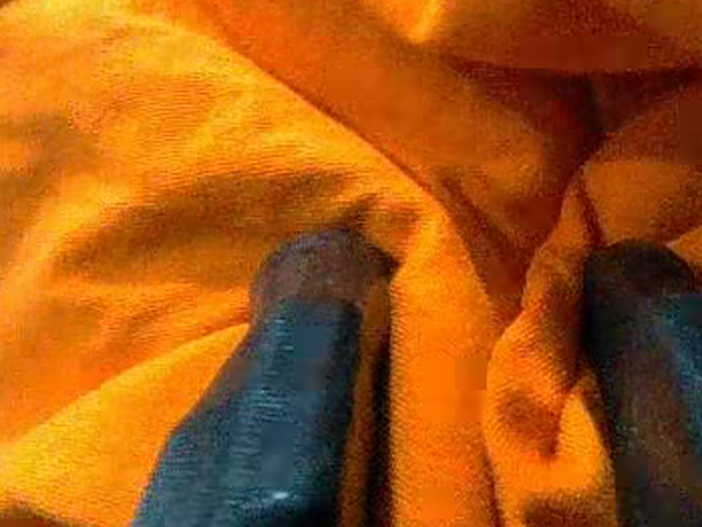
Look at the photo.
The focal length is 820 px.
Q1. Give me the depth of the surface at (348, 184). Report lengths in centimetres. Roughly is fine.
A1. 10 centimetres

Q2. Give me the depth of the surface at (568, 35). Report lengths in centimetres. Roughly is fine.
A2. 8 centimetres

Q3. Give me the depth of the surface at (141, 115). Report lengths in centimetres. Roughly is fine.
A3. 11 centimetres

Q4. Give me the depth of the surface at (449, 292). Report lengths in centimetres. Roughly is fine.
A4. 9 centimetres

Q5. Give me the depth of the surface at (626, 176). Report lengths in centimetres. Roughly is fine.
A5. 10 centimetres

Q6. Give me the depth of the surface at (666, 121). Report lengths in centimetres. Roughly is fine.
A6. 9 centimetres

